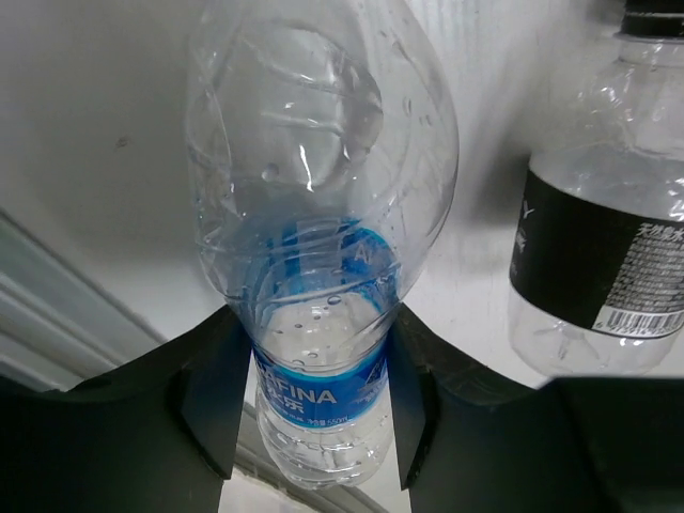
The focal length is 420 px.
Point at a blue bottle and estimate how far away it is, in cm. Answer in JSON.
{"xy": [322, 268], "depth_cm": 12.0}
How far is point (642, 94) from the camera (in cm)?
11.4
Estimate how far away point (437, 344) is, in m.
0.100
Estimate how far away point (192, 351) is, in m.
0.094
